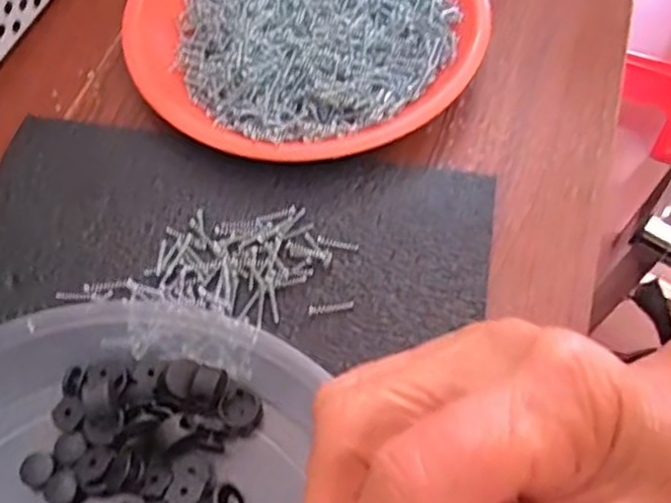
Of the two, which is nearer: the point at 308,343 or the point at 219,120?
the point at 308,343

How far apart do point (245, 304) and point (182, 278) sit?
0.03 m

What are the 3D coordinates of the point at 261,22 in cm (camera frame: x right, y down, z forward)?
(-3.9, -12.1, 34.7)

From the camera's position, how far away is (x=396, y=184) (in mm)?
328

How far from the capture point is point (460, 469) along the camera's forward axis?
0.14m

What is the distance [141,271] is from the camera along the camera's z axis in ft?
1.01

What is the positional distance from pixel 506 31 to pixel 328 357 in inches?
8.93

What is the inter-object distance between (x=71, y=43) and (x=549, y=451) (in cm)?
36.2

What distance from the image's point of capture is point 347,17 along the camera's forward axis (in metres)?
0.35

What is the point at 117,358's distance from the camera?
0.917 ft

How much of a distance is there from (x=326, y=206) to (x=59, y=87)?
0.583 ft

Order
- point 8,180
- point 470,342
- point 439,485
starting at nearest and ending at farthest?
point 439,485 < point 470,342 < point 8,180

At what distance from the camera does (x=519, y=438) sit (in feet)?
0.46

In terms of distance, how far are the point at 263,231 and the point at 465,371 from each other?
0.547 ft

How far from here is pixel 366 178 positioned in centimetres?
33.0

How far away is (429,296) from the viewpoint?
11.78 inches

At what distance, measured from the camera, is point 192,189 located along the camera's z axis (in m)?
0.33

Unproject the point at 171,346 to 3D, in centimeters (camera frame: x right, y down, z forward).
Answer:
(-7.0, 4.0, 28.3)

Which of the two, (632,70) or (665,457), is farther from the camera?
(632,70)

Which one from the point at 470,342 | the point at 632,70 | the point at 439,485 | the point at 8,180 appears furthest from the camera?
the point at 632,70

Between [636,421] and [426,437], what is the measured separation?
46 millimetres

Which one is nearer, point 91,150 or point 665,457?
point 665,457

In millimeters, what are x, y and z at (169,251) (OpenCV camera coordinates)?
(-78, 0, 310)
